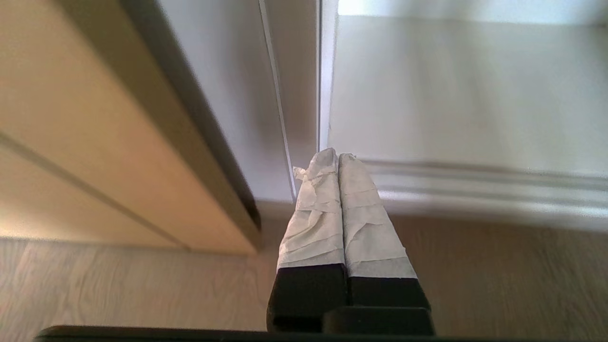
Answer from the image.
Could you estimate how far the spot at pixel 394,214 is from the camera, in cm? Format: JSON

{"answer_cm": 72.1}

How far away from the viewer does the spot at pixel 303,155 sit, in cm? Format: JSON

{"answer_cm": 49.3}

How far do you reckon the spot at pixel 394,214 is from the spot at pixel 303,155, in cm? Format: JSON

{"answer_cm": 33.4}

